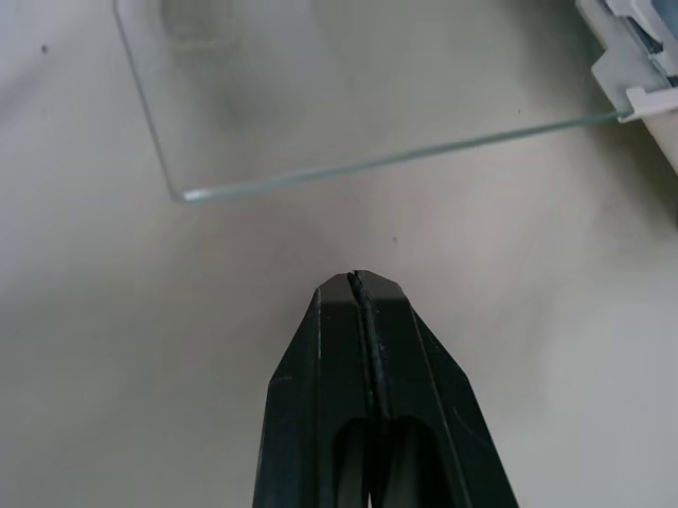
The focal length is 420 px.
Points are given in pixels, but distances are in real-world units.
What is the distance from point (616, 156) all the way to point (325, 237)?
10.6 cm

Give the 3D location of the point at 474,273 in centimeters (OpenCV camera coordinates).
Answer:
(3.8, 0.5, 11.3)

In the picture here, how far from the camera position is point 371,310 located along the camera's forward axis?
7.2 cm

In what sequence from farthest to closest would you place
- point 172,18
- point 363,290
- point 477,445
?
point 172,18, point 363,290, point 477,445

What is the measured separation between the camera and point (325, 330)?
0.068m

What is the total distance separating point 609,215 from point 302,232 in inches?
3.90

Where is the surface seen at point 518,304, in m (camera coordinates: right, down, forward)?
(0.051, 0.014, 0.114)

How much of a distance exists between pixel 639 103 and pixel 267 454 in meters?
0.137

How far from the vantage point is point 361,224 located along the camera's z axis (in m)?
0.107

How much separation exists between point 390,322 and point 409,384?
0.47 inches

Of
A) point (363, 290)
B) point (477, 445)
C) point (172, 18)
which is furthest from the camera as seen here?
point (172, 18)

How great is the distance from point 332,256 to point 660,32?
118 millimetres

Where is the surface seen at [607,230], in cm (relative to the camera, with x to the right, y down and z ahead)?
(8.5, -0.7, 12.9)

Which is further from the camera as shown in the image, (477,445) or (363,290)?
(363,290)

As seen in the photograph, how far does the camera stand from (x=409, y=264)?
0.355 ft

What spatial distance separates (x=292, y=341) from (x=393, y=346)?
0.017 meters

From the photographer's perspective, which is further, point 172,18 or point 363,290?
point 172,18

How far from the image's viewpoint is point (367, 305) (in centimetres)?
7.4

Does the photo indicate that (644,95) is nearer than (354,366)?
No

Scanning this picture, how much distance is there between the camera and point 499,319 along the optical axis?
0.363ft

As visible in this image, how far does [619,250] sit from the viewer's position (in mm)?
127

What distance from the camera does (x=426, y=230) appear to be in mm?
113

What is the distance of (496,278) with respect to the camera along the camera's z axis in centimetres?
11.5
